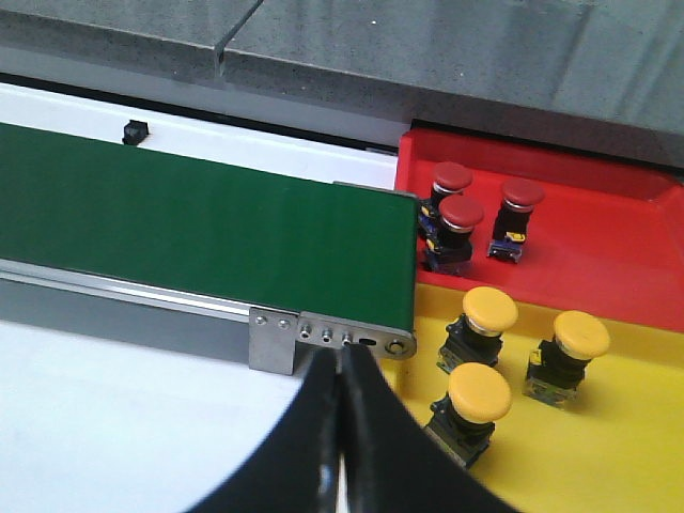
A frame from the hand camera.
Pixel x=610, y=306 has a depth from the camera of 481 mm.
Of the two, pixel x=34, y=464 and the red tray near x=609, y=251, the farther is the red tray near x=609, y=251.
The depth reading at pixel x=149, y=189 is 423 mm.
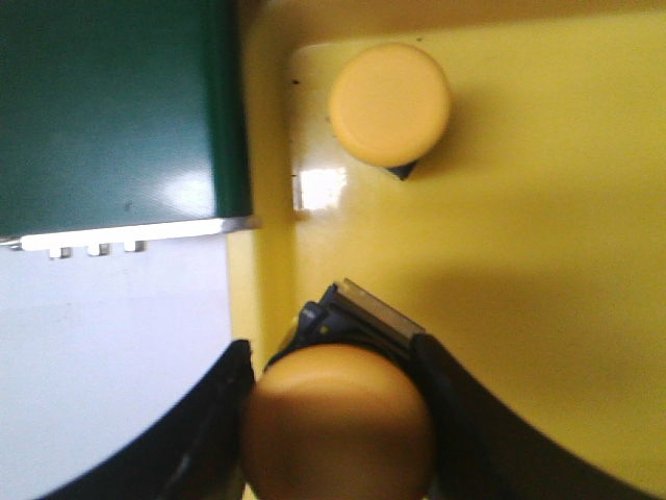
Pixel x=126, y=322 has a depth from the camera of 257 mm.
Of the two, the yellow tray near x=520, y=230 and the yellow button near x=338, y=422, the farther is the yellow tray.
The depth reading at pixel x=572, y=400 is 236 mm.
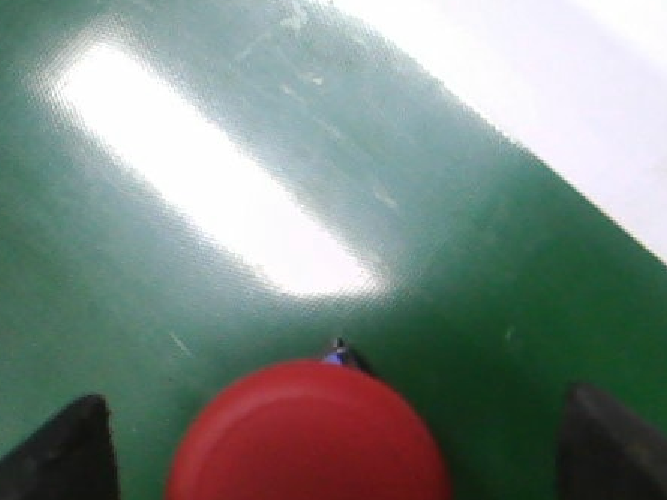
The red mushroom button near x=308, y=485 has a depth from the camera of 109 mm.
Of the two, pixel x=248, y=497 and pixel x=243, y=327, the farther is pixel x=243, y=327.
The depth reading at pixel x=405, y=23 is 253 mm.
